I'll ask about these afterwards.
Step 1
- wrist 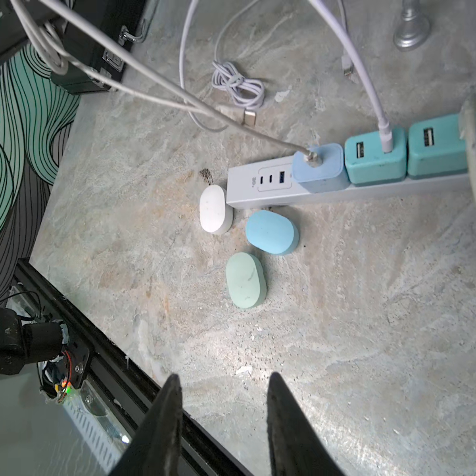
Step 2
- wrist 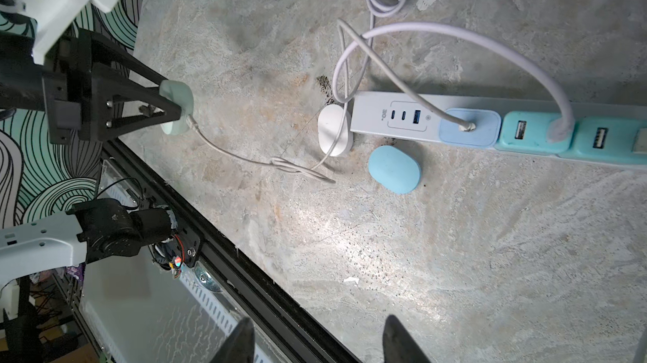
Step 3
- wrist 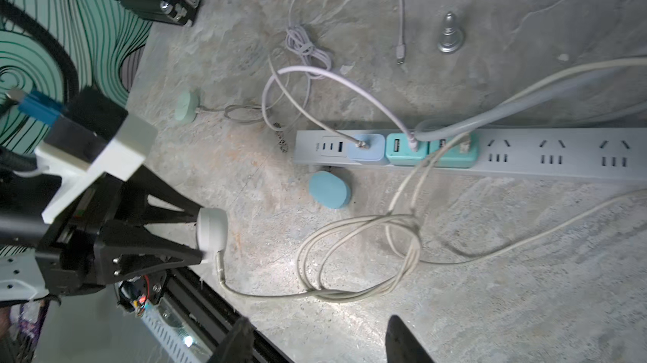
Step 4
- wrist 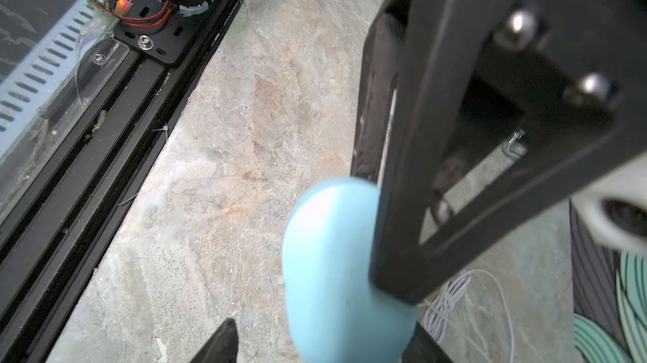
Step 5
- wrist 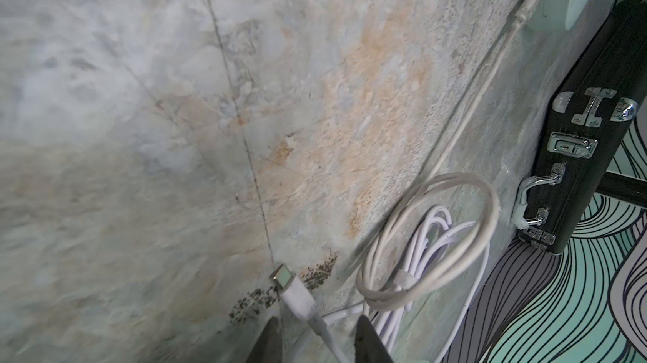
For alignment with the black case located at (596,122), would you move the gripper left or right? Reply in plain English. Compared with the jaws, the black case located at (596,122) is off to the right.
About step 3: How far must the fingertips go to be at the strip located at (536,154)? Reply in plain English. Straight-line range from the fingertips to the strip located at (536,154): 277 mm.
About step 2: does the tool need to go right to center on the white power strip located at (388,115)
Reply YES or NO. YES
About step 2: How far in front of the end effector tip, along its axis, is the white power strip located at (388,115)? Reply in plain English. For the fingertips to be even with the white power strip located at (388,115), the arm must advance 215 mm.
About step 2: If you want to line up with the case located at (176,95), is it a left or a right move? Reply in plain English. Relative to the end effector, the case located at (176,95) falls on the left.
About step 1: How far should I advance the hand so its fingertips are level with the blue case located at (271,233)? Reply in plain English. The approach depth from the fingertips to the blue case located at (271,233) is about 197 mm.
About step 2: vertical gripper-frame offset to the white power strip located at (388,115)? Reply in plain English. The vertical component of the white power strip located at (388,115)'s offset from the gripper axis, in the wrist image, is 25 mm up.
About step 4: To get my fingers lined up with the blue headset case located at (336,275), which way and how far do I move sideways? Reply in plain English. The lateral offset of the blue headset case located at (336,275) from the gripper fingertips is 6 mm right.
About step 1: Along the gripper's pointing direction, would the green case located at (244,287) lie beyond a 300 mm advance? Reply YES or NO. NO
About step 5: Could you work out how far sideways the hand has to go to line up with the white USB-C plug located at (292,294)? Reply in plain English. The TCP must translate sideways to align with the white USB-C plug located at (292,294), by 10 mm left.
